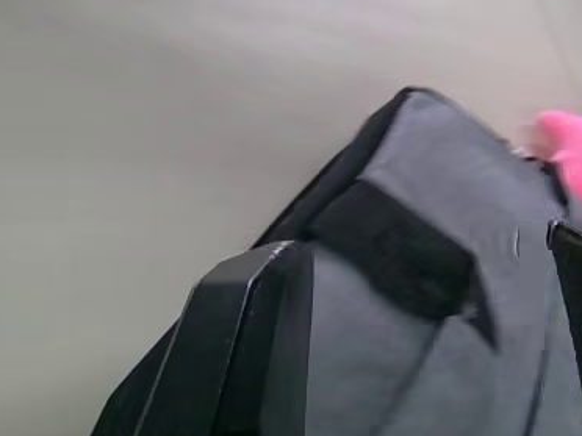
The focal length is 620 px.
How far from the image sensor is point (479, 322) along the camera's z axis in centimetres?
18.1

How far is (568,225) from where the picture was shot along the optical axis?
8.9 centimetres

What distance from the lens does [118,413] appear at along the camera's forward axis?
0.063 meters

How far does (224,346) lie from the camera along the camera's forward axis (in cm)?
6.6

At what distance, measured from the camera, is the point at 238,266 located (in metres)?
0.080

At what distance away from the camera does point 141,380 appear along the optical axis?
6.6cm

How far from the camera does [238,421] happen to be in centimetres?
5.9
